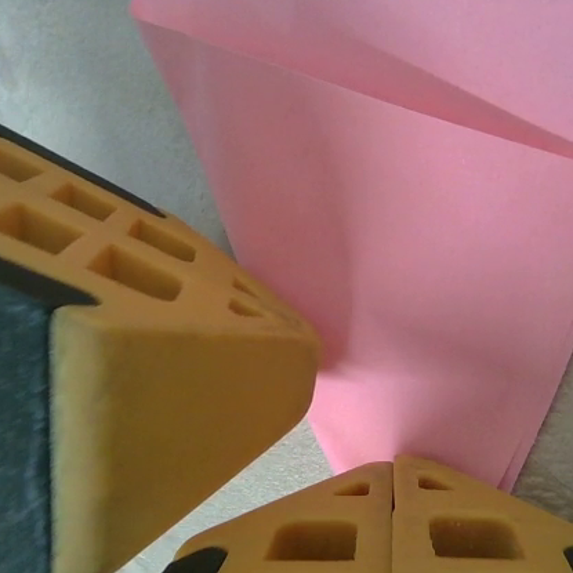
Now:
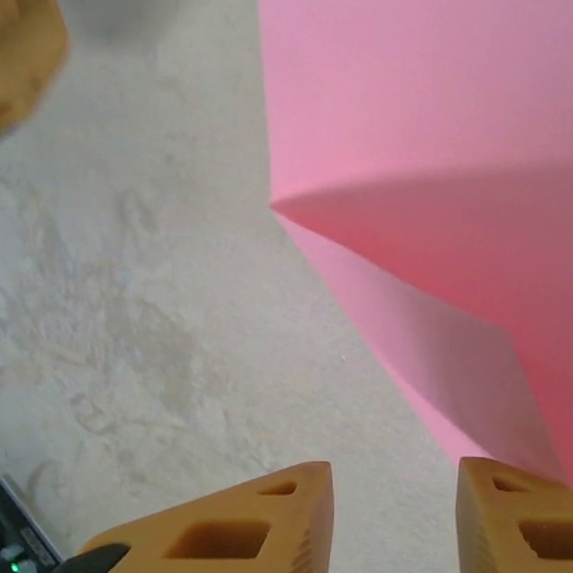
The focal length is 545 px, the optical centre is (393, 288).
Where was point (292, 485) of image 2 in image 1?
on the gripper
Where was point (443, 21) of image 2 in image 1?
out of view
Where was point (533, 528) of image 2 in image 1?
on the gripper
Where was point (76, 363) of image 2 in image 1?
out of view
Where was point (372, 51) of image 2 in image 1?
out of view
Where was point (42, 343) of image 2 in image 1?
out of view
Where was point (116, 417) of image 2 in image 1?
out of view
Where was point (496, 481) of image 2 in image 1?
on the gripper
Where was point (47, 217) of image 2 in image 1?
out of view
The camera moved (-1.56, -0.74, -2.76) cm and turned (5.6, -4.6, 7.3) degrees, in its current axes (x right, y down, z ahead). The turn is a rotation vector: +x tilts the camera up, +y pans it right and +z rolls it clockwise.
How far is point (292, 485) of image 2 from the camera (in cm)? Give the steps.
In image 1: it moves with the camera, so can't triangulate
Depth by eye: about 8.1 cm
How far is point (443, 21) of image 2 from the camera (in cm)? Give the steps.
In image 1: out of view, so can't triangulate
Depth by eye: about 10.9 cm
